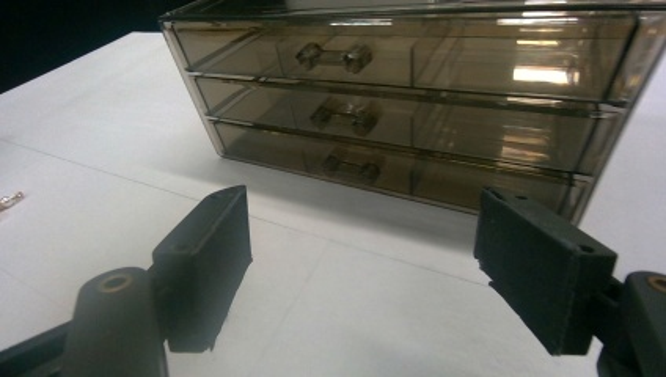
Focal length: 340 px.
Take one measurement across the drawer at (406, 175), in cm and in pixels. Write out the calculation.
True size: about 21.8 cm
Edges: (224, 147), (578, 203)
Size in the image = sqrt((578 - 224)^2 + (203 - 147)^2) = 358 px
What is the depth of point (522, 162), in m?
0.154
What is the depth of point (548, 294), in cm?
7.4
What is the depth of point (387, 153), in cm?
18.6
